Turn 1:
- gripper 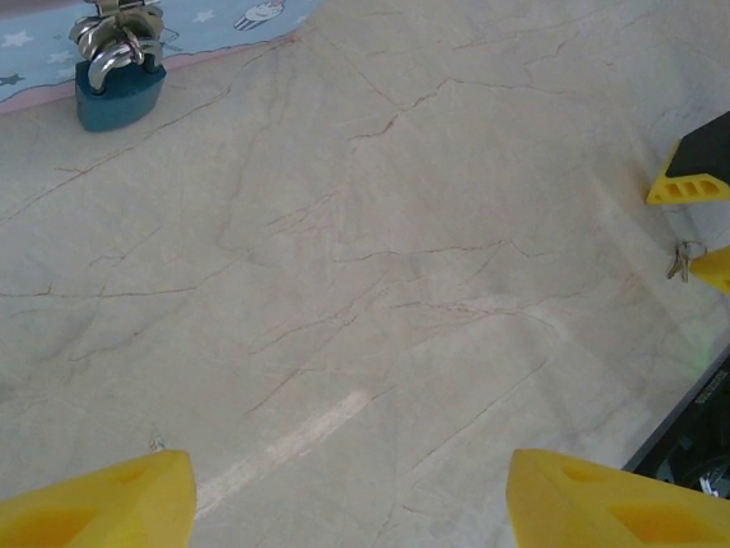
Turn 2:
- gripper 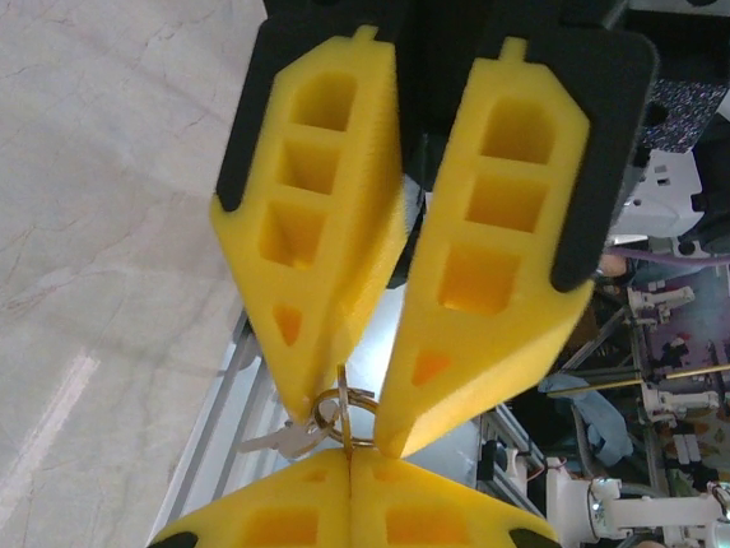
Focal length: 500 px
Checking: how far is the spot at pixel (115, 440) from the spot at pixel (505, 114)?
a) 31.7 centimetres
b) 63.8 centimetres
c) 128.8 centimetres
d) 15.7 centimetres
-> a
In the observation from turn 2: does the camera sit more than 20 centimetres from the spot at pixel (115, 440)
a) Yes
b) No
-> a
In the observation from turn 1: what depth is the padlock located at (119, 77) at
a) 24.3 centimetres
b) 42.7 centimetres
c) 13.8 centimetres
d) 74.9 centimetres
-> c
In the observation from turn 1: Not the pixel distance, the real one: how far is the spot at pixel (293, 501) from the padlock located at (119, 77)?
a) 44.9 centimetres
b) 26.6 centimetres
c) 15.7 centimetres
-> c
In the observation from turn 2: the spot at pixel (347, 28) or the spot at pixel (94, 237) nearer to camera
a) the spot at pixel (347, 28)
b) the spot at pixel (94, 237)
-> a
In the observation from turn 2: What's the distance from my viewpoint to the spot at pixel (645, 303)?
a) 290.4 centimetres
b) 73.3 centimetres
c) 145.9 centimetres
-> a
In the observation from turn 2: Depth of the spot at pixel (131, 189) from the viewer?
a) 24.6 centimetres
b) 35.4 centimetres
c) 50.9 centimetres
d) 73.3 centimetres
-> b
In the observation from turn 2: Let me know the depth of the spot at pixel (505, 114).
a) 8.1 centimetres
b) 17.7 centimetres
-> a
